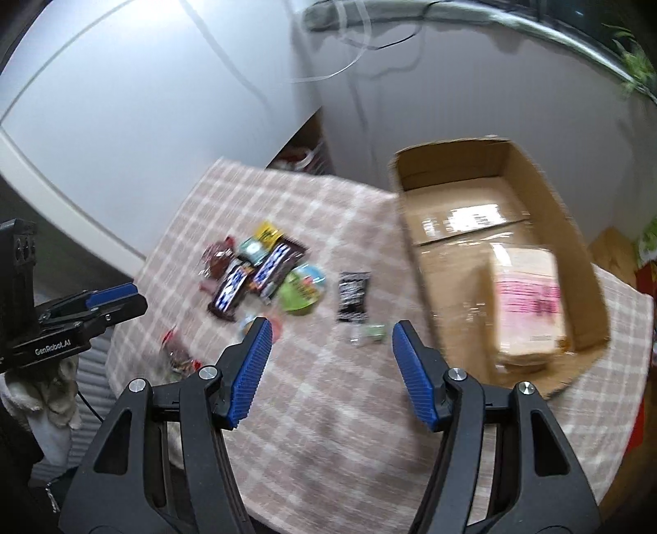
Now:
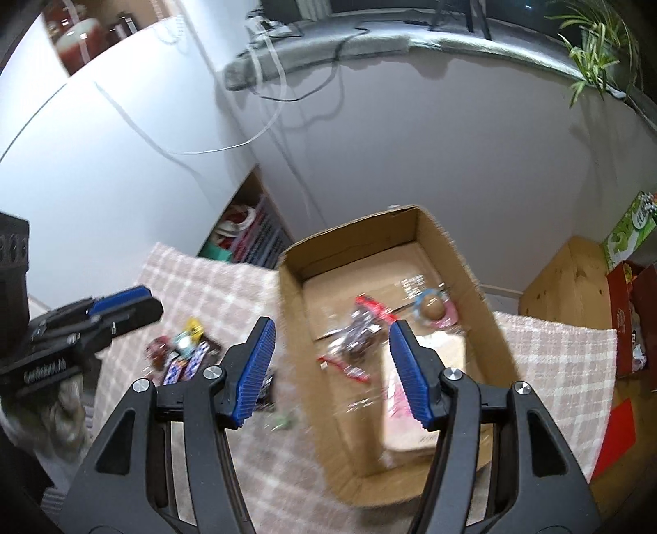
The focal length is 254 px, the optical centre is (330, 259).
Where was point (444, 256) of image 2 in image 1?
[531, 186]
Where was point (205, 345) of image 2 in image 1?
[285, 247]
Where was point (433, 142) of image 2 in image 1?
[500, 109]
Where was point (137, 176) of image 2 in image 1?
[209, 90]
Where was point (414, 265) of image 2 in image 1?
[501, 193]
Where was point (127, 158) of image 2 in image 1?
[201, 71]
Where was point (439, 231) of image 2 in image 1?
[529, 162]
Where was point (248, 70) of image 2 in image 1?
[331, 15]
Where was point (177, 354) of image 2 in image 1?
[241, 261]
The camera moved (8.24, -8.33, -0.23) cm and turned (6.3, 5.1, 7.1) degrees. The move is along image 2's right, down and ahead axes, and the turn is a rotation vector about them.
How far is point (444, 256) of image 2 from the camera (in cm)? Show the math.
Match in image 1: (531, 186)
Lens distortion: too large to triangulate
Depth by eye ~ 24.6 cm
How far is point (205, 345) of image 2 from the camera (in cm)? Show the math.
Match in image 1: (285, 247)
Lens distortion: too large to triangulate
Depth by eye ~ 27.6 cm
